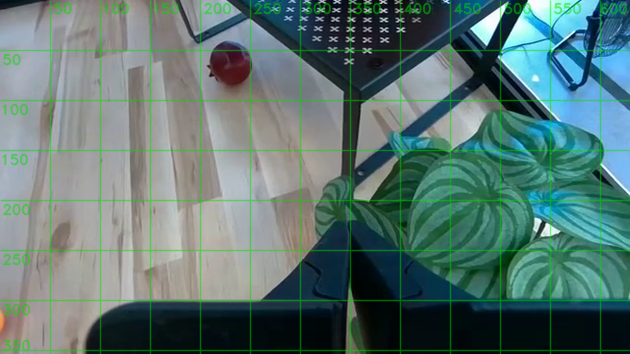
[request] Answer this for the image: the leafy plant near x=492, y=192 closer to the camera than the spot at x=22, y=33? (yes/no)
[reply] yes
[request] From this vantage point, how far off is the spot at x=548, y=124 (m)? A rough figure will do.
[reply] 0.17
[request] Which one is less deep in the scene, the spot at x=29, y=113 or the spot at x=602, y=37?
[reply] spot at x=29, y=113
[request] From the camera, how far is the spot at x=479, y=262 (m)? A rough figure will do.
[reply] 0.15
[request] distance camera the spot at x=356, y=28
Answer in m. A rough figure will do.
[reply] 0.22
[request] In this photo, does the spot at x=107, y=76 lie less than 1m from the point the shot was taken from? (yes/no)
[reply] yes
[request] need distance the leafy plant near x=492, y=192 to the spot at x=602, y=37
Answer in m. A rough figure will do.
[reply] 1.82
